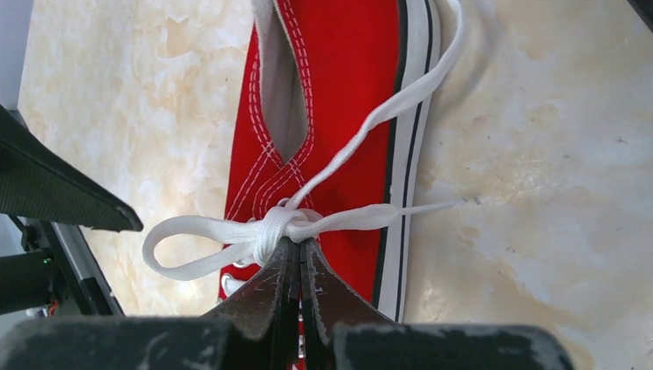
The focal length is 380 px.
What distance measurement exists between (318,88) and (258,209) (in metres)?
0.055

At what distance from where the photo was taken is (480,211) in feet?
0.505

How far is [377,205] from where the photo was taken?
14.8cm

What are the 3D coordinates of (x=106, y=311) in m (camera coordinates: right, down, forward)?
(-0.227, 0.130, 0.373)

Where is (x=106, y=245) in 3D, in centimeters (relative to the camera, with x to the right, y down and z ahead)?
(-21.6, 5.9, 35.6)

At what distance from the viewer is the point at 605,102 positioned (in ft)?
0.425

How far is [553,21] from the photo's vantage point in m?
0.138

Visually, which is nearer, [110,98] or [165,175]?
[165,175]

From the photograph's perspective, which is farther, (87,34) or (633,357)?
(87,34)

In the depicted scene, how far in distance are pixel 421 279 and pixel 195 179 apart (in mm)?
174

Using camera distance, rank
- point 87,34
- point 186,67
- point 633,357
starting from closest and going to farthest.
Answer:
point 633,357 < point 186,67 < point 87,34

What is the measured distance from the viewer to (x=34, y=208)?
0.470ft

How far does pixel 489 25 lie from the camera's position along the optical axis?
15.0 cm

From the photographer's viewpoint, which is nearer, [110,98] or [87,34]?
[110,98]

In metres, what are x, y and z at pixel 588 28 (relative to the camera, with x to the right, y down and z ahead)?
(0.089, -0.053, 0.132)

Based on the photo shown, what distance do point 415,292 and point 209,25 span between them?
211 mm

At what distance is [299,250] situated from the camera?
124 mm

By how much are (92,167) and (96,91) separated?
75mm

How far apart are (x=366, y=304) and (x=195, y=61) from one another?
234 millimetres

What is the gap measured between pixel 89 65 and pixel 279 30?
31.3cm

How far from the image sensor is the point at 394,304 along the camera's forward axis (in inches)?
6.36

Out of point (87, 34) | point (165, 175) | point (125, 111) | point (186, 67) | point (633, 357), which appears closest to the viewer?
point (633, 357)

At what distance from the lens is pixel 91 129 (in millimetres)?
369
